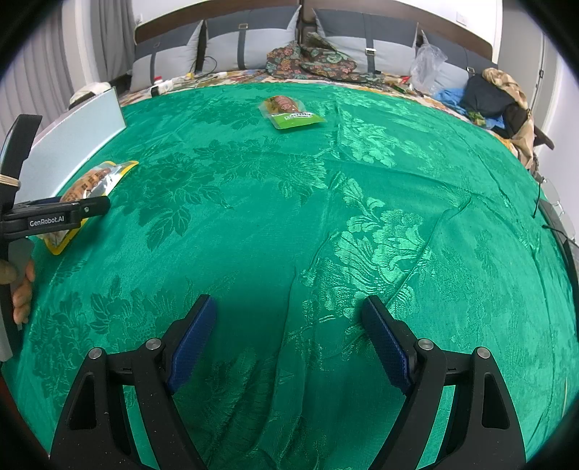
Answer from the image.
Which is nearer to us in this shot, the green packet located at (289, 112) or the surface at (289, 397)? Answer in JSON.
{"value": "surface at (289, 397)"}
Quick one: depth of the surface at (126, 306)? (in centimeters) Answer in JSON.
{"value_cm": 11.5}
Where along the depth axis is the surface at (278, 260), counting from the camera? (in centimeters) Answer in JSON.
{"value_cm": 13.8}
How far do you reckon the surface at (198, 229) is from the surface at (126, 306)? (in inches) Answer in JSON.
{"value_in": 3.1}
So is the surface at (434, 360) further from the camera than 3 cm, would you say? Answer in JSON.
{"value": true}
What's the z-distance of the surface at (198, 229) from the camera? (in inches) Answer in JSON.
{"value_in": 6.1}
